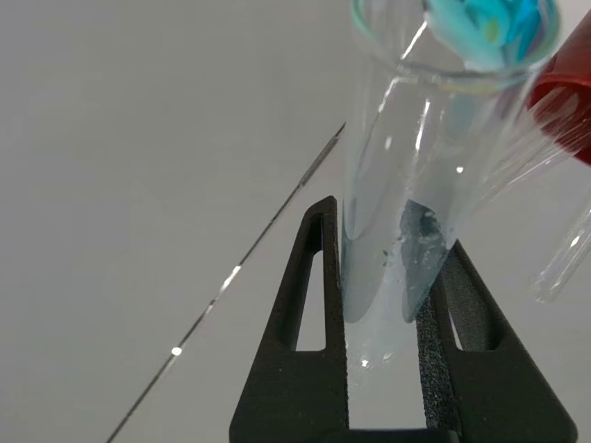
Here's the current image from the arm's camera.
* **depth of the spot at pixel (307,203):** 0.346 m
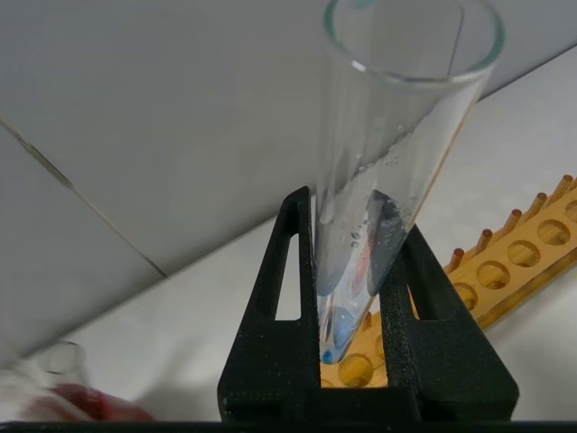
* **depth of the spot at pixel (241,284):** 0.400 m
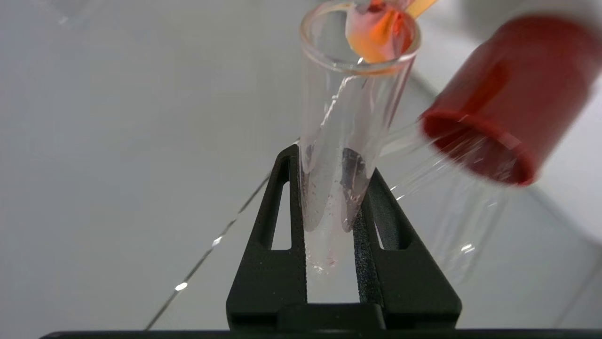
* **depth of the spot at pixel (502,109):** 0.173 m
